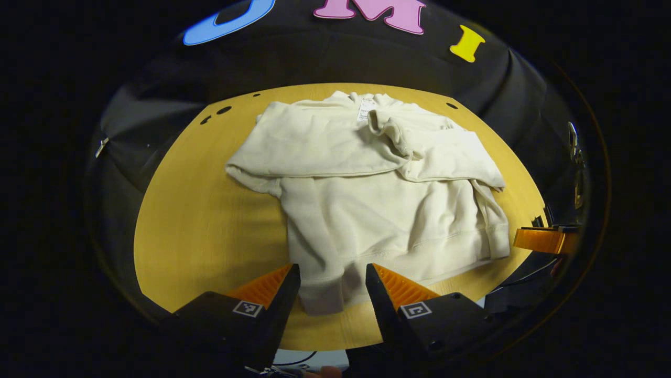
**Give the 3D distance separating the point at (191,199) and the point at (242,249). (Unit: millimeters)**
154 millimeters

**Give the 3D distance separating the point at (306,71) and the cream sweatshirt @ (377,216). (Unit: millimeters)**
567 millimeters

**Give the 3D distance separating the point at (434,104) and the wooden table @ (199,220). (Unit: millimeters)**
745 millimeters

**Give the 3D distance separating the point at (347,69) and the point at (406,167). (Unit: millimeters)**
490 millimeters

**Check whether the distance from the camera to the cream sweatshirt @ (377,216) is below 400 millimeters. Return a boolean.**
True

**distance camera the wooden table @ (199,220)
(Unit: millimeters)**
190 millimeters

**So is the point at (242,249) further from the camera than 400 millimeters, would you say? Return a boolean.**
False

**please estimate depth for the point at (306,71)
(Unit: millimeters)**
424 millimeters

